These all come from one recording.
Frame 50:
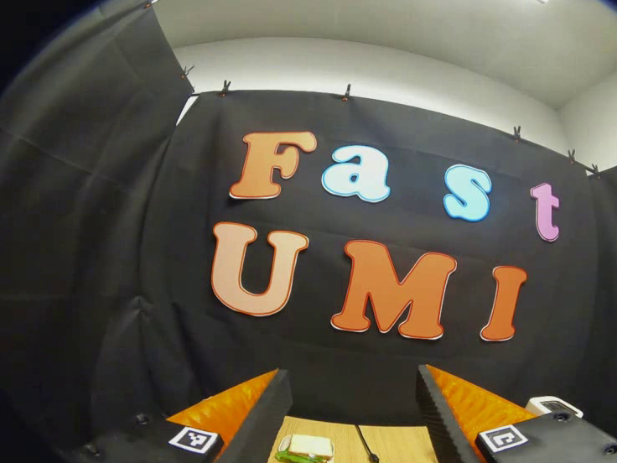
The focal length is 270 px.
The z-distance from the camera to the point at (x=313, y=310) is 76 cm.
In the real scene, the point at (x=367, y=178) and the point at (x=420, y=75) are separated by 210 cm, point to point.
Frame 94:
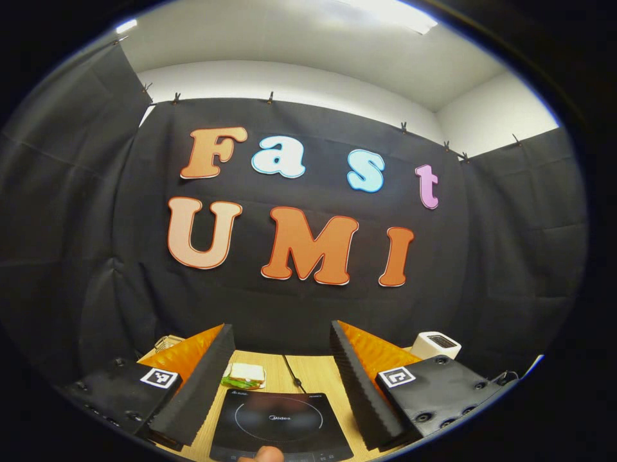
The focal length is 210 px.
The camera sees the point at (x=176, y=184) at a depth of 72 cm.
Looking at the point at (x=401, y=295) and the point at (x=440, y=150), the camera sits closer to the point at (x=401, y=295).
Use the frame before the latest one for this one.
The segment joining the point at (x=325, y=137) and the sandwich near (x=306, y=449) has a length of 112 cm.
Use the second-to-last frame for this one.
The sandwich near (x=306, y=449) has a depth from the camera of 44 cm.
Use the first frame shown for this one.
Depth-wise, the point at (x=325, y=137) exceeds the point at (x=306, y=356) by 23 cm.
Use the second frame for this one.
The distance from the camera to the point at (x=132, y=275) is 61 cm.
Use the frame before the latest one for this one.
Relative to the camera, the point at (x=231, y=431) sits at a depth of 7 cm.
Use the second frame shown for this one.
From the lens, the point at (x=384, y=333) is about 84 cm away.
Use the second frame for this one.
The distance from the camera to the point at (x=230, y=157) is 79 cm.
